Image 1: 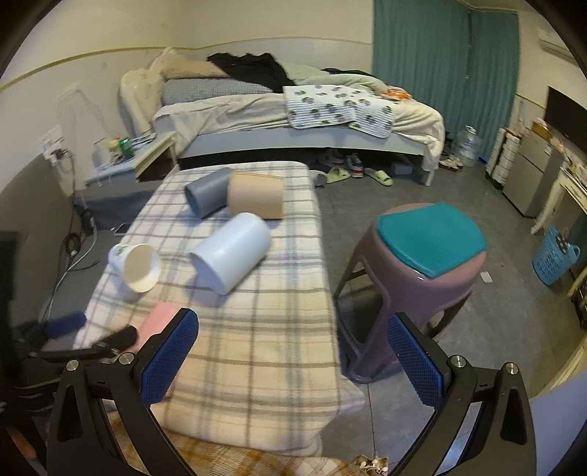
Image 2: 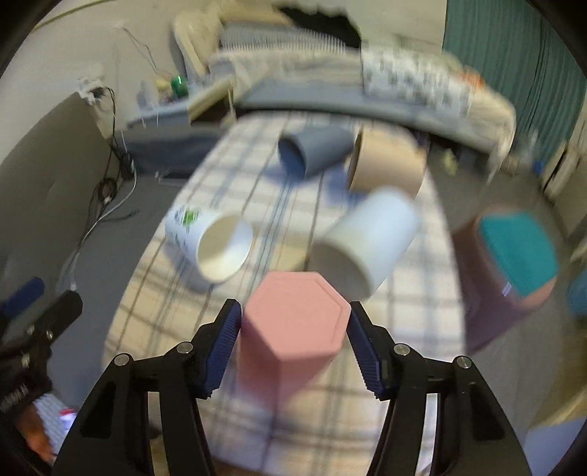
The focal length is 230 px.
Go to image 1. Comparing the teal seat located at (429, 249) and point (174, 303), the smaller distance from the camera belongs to point (174, 303).
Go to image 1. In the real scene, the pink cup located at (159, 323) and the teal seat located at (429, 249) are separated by 47.2 centimeters, point to point.
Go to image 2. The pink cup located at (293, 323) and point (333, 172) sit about 28.0 centimeters from each other.
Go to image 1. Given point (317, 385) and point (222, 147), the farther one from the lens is point (222, 147).
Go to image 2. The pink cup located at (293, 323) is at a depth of 10.1 centimeters.
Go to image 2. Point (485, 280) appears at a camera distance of 29.6 centimeters.
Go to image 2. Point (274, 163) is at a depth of 34.6 centimeters.
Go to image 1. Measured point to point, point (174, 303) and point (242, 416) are 17.6 centimeters apart.
